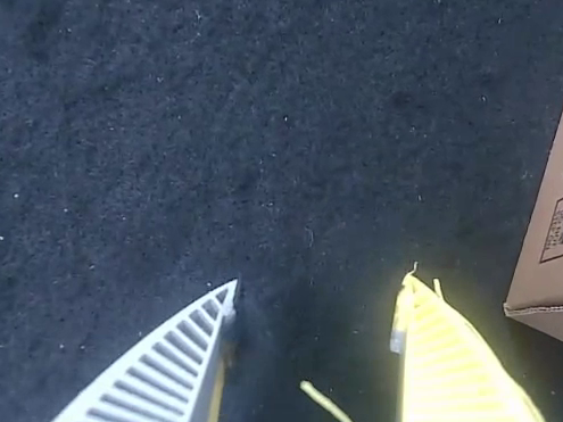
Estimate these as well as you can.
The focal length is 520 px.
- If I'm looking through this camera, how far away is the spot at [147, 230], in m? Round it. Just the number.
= 0.16
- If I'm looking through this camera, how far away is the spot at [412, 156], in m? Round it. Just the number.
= 0.18
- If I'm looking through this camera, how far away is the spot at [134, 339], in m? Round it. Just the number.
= 0.15
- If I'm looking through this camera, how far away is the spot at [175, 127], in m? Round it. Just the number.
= 0.17
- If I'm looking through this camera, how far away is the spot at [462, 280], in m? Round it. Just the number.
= 0.17
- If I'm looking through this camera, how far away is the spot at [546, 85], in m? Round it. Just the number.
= 0.19
